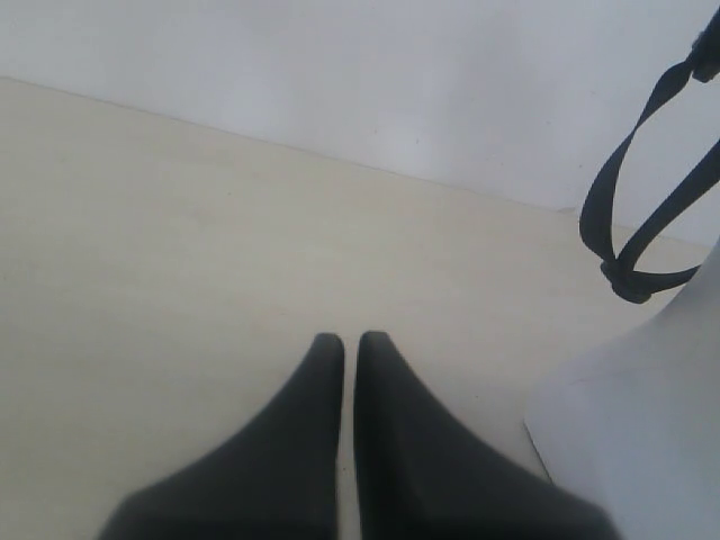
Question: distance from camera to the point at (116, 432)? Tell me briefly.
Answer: Its depth is about 0.297 m.

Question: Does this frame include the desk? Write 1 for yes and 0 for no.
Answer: 1

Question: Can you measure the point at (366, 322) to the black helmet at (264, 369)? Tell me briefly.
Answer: There isn't a black helmet in this view.

